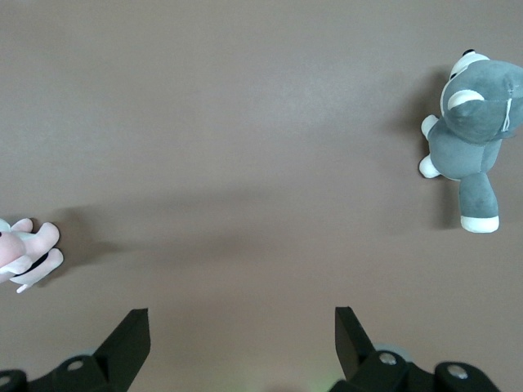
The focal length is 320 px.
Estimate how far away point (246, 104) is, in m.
0.57
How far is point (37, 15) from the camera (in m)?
0.56
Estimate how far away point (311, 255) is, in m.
0.62
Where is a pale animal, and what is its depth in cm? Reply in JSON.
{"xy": [29, 253], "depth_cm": 54.8}
